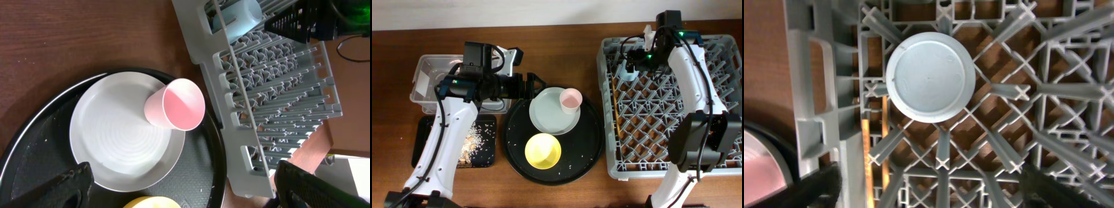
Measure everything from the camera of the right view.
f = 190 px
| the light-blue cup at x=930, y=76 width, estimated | 6 centimetres. |
